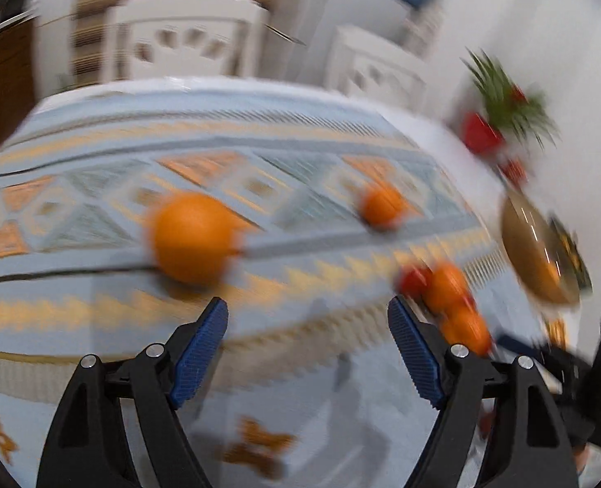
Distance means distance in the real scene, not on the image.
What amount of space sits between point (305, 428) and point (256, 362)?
5.1 centimetres

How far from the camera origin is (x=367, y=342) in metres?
0.166

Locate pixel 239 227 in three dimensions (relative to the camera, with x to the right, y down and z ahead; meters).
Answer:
(-0.047, -0.013, 0.191)

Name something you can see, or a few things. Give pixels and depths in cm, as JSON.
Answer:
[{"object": "orange", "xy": [191, 237], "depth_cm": 12.5}]

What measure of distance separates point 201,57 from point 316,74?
70.0 centimetres

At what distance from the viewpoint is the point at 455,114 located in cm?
68.1

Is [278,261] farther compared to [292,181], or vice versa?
[292,181]

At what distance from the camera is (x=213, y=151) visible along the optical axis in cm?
22.8

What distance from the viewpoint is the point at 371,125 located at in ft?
1.340

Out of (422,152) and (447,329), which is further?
(422,152)

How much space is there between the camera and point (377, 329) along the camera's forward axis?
0.574 feet

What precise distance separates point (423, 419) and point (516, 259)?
0.306 meters

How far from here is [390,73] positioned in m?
0.597

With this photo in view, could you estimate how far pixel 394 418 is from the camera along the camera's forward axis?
0.135m

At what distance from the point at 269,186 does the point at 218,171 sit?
50mm

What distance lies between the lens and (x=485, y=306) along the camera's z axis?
0.226 metres

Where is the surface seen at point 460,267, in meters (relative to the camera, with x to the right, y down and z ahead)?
(0.181, 0.029, 0.248)

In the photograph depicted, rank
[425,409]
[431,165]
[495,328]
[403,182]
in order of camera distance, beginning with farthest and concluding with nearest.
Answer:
[431,165], [403,182], [495,328], [425,409]
